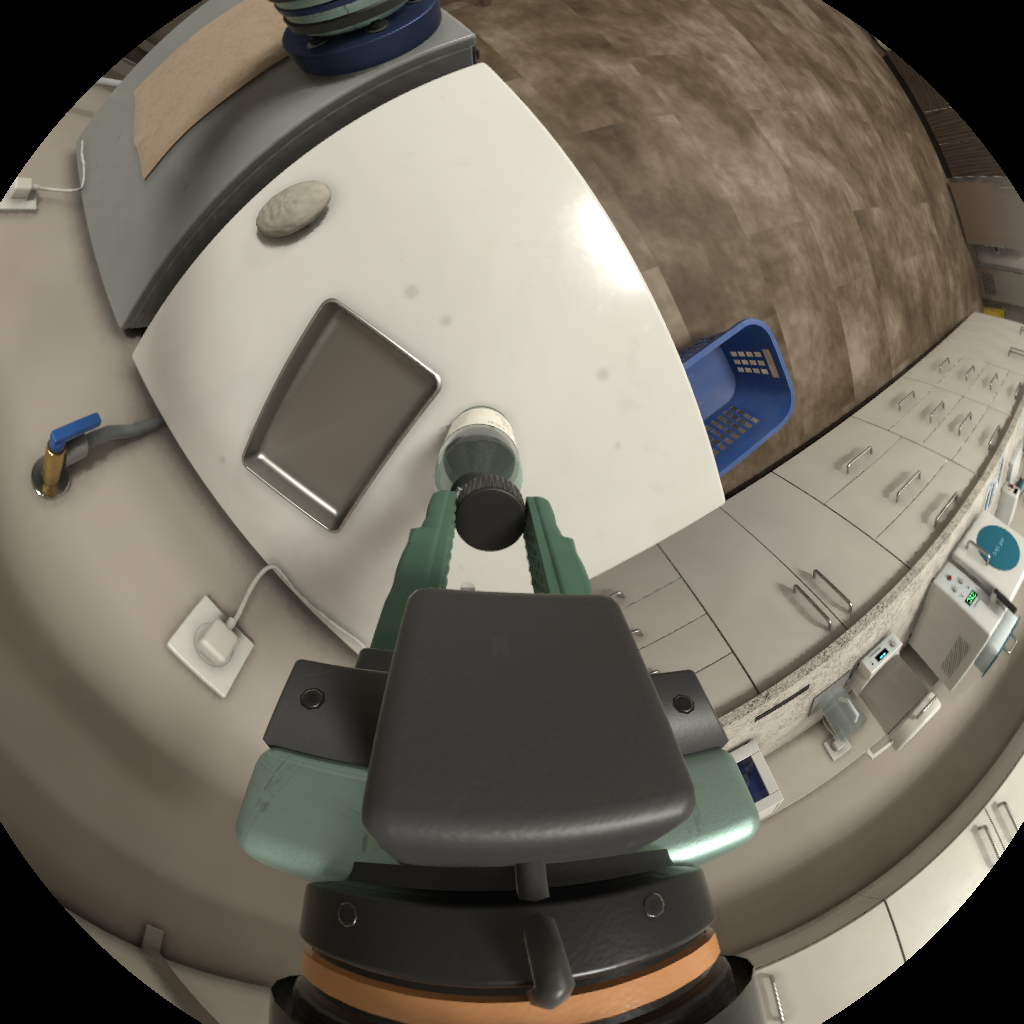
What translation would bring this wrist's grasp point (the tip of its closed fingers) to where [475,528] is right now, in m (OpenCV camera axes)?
(-0.006, 0.008, -0.011)

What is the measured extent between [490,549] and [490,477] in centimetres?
3.2

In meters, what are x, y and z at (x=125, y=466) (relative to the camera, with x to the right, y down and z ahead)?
(-0.446, -0.052, 0.240)

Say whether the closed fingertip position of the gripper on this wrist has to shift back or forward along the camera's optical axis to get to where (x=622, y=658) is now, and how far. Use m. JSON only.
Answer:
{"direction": "back", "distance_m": 0.128}

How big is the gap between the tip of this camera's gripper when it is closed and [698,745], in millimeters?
135

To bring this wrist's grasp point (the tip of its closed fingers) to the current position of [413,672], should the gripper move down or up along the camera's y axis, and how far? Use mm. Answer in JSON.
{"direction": "down", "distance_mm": 18}

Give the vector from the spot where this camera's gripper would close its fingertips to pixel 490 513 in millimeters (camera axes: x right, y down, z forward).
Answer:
(1, 2, -14)

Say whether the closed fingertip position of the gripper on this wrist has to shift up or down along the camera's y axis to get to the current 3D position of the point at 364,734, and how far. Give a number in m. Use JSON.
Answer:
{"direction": "down", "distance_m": 0.036}

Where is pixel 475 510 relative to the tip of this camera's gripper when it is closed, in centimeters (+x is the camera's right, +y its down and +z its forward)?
(-0.5, 0.0, -1.5)

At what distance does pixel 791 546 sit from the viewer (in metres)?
0.917

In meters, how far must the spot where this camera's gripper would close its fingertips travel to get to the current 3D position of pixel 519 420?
0.194

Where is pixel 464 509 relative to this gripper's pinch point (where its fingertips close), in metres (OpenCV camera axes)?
(-0.010, 0.000, -0.015)

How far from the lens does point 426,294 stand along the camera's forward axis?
281mm

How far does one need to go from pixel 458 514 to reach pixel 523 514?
1.10 inches

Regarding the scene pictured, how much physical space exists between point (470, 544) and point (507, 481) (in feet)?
0.108

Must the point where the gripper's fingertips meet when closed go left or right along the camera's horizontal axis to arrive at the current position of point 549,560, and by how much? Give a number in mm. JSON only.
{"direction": "right", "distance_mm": 23}

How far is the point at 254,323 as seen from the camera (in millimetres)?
270

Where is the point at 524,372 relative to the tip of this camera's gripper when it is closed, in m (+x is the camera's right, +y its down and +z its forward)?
(0.022, -0.130, 0.152)

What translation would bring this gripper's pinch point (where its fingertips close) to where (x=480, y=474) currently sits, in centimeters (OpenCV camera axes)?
(-0.8, -2.0, 3.4)

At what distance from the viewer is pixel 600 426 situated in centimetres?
34.8
